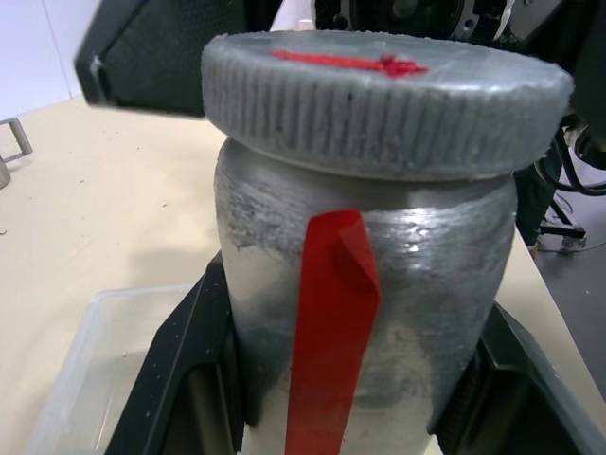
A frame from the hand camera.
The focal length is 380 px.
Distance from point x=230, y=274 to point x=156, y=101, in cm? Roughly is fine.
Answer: My estimate is 3 cm.
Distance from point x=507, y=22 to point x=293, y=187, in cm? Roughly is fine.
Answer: My estimate is 10 cm.
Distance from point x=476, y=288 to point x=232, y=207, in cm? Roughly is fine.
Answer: My estimate is 4 cm.
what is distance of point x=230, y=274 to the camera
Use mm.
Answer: I'd estimate 60 mm.
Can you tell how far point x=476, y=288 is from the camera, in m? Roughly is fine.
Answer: Point x=476, y=288 sits about 0.06 m away.
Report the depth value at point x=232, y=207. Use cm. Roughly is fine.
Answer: It's 6 cm away.
